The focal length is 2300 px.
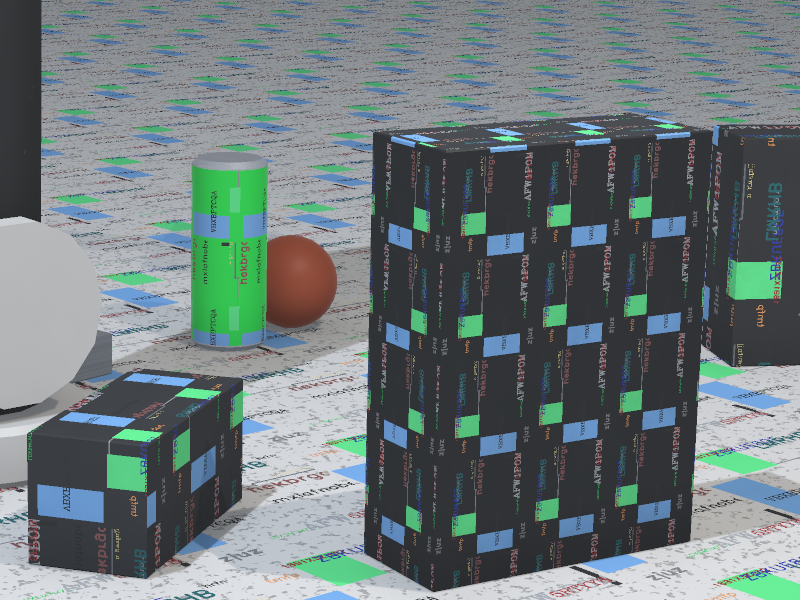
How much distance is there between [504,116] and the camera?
2751mm

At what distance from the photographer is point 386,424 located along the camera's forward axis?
1169mm

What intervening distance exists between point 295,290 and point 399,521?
49.9 cm

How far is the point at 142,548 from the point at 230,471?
0.394 feet

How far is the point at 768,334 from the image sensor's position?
1.603m

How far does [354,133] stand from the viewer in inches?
102.12

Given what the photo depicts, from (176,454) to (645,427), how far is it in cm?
24.4

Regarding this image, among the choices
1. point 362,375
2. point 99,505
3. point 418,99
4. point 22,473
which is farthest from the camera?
point 418,99

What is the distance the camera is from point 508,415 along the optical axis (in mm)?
1150

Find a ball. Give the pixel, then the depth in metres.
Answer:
[298,281], 1.647 metres

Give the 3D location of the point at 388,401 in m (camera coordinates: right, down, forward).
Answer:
(-0.006, 0.051, 1.165)

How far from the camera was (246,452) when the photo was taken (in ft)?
4.511

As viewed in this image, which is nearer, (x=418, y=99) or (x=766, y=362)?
(x=766, y=362)

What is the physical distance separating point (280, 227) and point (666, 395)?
891mm

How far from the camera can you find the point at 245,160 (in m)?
1.591

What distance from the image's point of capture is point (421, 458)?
1.144 metres

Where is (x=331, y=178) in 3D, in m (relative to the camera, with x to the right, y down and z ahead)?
(-0.069, -0.122, 2.304)

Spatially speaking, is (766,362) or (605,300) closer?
(605,300)
